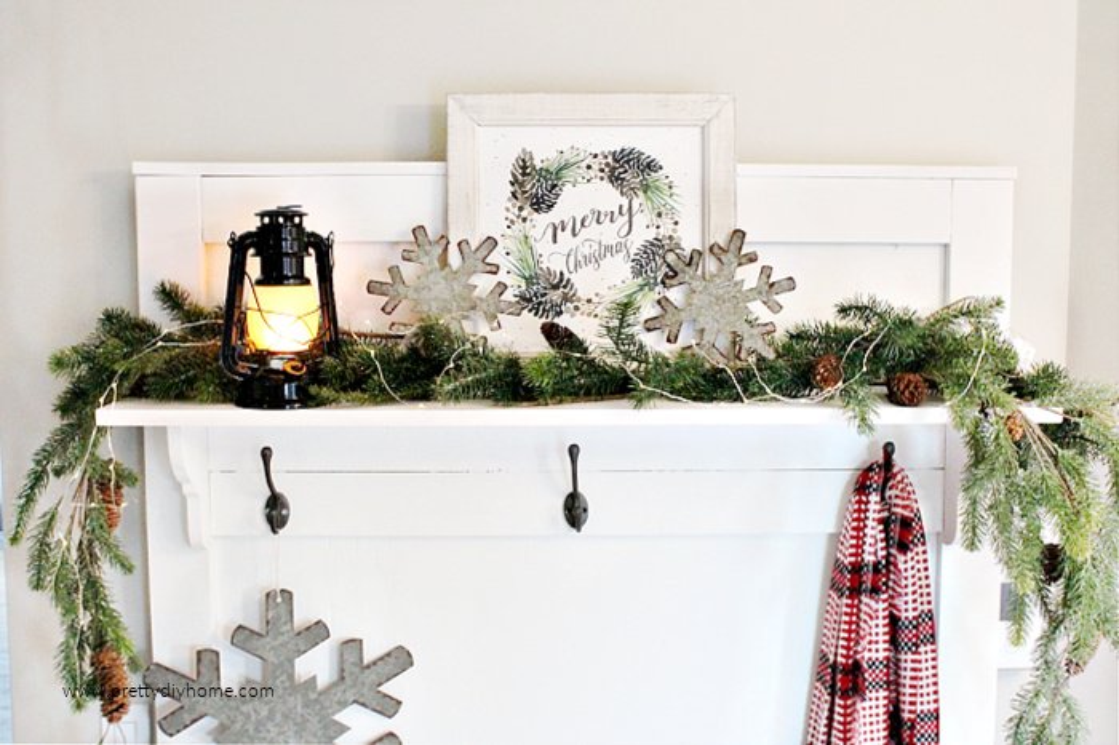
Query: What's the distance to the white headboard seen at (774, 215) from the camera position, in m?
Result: 2.062 m from the camera.
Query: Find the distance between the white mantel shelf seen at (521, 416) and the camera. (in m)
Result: 1.854 m.
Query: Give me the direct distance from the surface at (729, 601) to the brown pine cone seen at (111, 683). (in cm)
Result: They're about 81.6 cm apart.
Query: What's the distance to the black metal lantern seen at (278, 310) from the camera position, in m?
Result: Roughly 1.888 m from the viewpoint.
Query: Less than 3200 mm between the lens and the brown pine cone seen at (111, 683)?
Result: yep
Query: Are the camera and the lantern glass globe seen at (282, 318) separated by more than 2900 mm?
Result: nope
